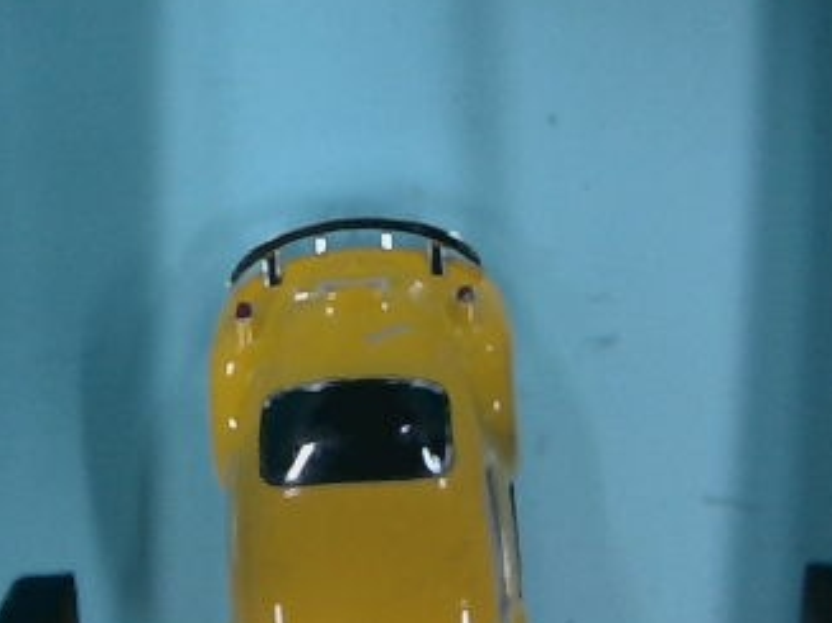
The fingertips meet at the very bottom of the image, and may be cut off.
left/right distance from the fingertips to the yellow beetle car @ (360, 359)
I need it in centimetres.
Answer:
Left 1 centimetre
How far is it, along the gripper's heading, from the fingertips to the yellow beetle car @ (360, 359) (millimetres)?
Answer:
13 millimetres
